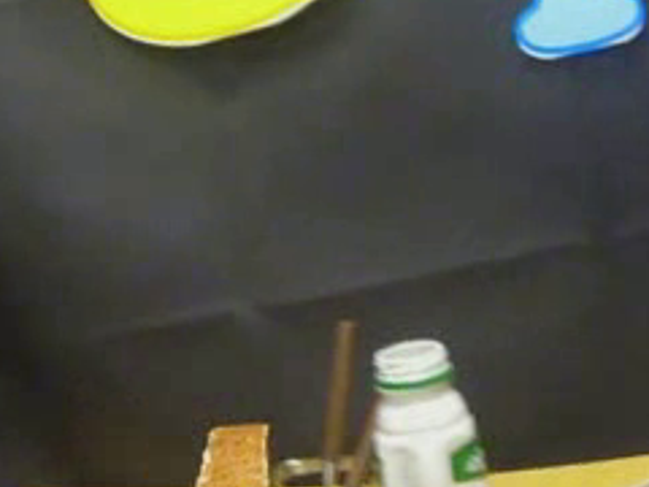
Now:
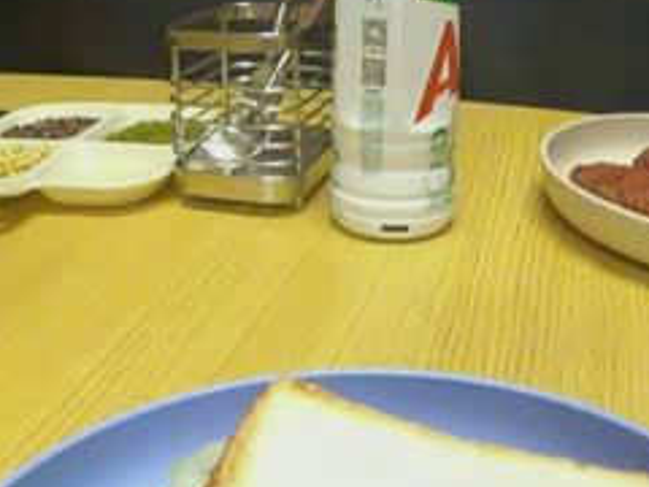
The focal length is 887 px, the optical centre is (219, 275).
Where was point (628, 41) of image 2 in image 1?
[644, 372]
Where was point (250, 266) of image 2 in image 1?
out of view
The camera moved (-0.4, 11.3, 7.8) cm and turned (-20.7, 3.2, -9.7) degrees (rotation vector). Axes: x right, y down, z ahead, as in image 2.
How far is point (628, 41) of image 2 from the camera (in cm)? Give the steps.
Same point in image 1: (644, 372)
Lens distortion: too large to triangulate
Estimated depth ≈ 65.0 cm
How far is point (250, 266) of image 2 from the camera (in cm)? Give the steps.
Same point in image 1: out of view, so can't triangulate
Estimated depth ≈ 40.6 cm
